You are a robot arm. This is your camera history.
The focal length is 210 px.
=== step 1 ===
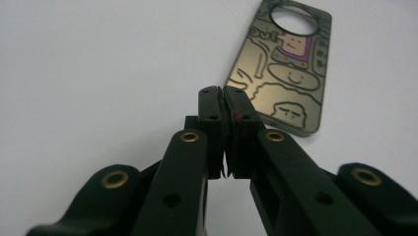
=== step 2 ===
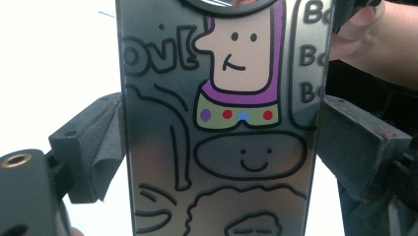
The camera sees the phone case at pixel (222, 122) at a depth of 7.8 centimetres.
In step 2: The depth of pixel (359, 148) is 6.8 centimetres.
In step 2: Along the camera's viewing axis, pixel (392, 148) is 6.1 centimetres out.
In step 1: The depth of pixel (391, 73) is 21.6 centimetres.
